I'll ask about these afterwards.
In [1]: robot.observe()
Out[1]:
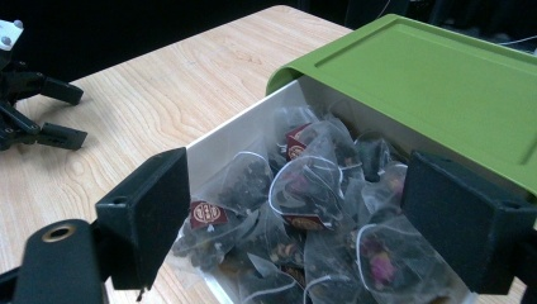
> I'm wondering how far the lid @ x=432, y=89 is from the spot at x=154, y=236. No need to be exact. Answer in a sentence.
The estimated distance from the lid @ x=432, y=89 to the spot at x=154, y=236 is 0.16 m.
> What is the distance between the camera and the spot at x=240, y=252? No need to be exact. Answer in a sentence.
In this image, the depth of the spot at x=240, y=252 is roughly 0.15 m.
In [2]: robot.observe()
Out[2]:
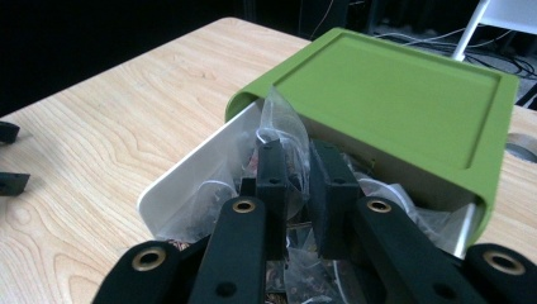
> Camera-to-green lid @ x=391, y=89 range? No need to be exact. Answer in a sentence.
From the viewpoint of this photo, the green lid @ x=391, y=89 is 0.18 m away.
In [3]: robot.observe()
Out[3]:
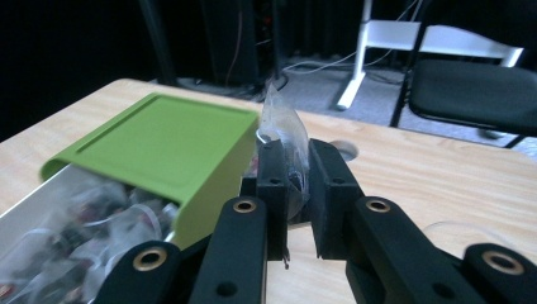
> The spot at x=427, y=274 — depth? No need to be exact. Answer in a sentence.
The spot at x=427, y=274 is at a depth of 0.05 m.
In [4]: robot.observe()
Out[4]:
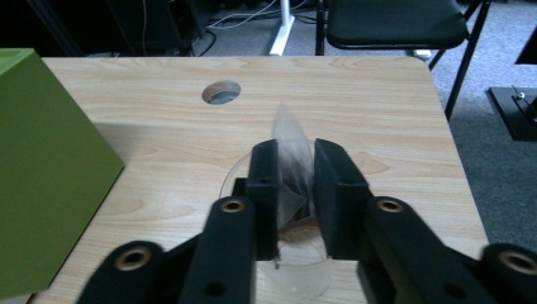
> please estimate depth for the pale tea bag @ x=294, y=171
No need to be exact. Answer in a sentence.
Looking through the camera, the pale tea bag @ x=294, y=171 is about 0.10 m away.
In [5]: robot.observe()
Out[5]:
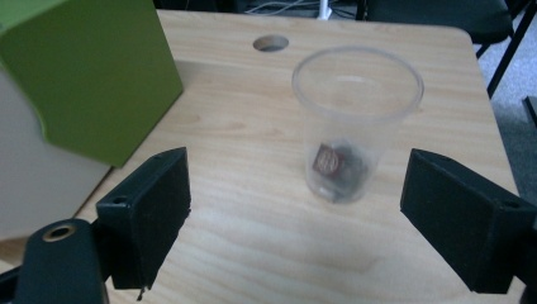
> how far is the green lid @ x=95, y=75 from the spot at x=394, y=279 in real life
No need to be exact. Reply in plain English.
Straight-line distance, the spot at x=394, y=279 to the green lid @ x=95, y=75: 0.25 m.
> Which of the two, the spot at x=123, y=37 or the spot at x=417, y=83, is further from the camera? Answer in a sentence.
Of the two, the spot at x=123, y=37 and the spot at x=417, y=83, the farther is the spot at x=123, y=37.
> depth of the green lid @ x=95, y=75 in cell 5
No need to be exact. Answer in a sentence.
The camera is separated from the green lid @ x=95, y=75 in cell 5 by 0.20 m.
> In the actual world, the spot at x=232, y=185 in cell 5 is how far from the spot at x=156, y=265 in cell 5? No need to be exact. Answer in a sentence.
A straight line from the spot at x=232, y=185 in cell 5 to the spot at x=156, y=265 in cell 5 would be 0.15 m long.
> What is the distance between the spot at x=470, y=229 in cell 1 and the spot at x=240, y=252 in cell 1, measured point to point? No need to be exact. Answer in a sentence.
The distance of the spot at x=470, y=229 in cell 1 from the spot at x=240, y=252 in cell 1 is about 0.11 m.
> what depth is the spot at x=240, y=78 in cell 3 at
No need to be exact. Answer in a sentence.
The photo places the spot at x=240, y=78 in cell 3 at a depth of 1.64 m.
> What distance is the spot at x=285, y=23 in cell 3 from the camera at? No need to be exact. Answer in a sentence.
The camera is separated from the spot at x=285, y=23 in cell 3 by 1.71 m.
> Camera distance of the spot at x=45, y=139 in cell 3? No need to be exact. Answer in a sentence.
The spot at x=45, y=139 in cell 3 is at a depth of 0.48 m.
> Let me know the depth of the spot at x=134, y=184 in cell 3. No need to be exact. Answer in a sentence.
The scene depth at the spot at x=134, y=184 in cell 3 is 0.20 m.
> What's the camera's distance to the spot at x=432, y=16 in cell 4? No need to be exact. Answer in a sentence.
Relative to the camera, the spot at x=432, y=16 in cell 4 sits at a depth of 0.75 m.
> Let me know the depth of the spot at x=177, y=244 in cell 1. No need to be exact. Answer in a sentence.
The estimated depth of the spot at x=177, y=244 in cell 1 from the camera is 0.16 m.
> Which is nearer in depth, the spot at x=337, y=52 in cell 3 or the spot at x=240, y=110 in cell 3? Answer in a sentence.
Looking at the spot at x=337, y=52 in cell 3 and the spot at x=240, y=110 in cell 3, the camera sits closer to the spot at x=240, y=110 in cell 3.
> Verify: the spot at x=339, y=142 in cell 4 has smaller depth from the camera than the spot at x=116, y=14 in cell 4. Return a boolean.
True
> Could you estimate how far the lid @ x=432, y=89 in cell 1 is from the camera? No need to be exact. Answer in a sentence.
From the lens, the lid @ x=432, y=89 in cell 1 is about 0.16 m away.
